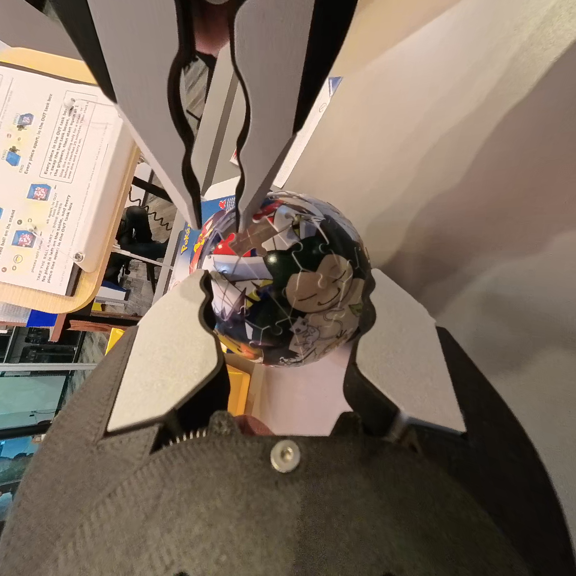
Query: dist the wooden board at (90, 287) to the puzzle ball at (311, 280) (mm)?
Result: Close to 321 millimetres.
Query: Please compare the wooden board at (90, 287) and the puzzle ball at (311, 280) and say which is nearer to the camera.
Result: It looks like the puzzle ball is nearer.
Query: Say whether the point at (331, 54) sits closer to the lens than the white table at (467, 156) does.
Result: yes
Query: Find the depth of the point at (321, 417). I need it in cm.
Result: Around 21.9 centimetres.
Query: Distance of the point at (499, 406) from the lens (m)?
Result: 0.062 metres, roughly.
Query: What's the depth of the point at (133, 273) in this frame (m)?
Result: About 3.761 metres.
